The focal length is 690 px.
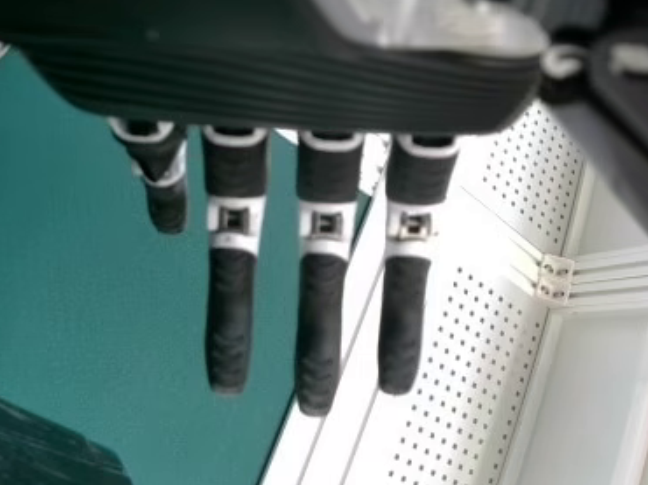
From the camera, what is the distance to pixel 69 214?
1.859ft

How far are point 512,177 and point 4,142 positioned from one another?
0.53 metres

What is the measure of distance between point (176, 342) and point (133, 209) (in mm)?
125

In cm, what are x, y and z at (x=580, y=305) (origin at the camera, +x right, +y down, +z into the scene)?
(28.3, 6.8, 73.9)

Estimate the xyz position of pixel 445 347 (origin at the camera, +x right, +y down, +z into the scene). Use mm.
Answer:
(125, 107, 701)

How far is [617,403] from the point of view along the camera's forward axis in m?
0.65

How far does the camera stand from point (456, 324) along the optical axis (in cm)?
70.9

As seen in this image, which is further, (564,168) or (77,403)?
(564,168)

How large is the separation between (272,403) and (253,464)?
0.06 m

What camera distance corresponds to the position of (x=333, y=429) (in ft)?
2.12

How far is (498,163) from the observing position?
0.76 m

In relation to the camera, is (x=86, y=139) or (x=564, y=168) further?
(x=564, y=168)

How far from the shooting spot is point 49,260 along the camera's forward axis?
0.56m

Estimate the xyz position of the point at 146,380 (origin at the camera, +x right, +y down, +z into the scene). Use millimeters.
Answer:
(-156, 122, 592)

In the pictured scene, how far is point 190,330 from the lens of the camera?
0.62 metres

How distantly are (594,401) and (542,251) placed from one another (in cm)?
18.6

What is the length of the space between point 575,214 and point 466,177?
16.7 cm

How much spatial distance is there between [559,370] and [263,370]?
32.3 centimetres

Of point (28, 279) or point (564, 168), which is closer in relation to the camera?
point (28, 279)

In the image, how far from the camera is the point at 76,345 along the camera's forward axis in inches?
22.17

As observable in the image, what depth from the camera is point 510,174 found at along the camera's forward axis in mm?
767
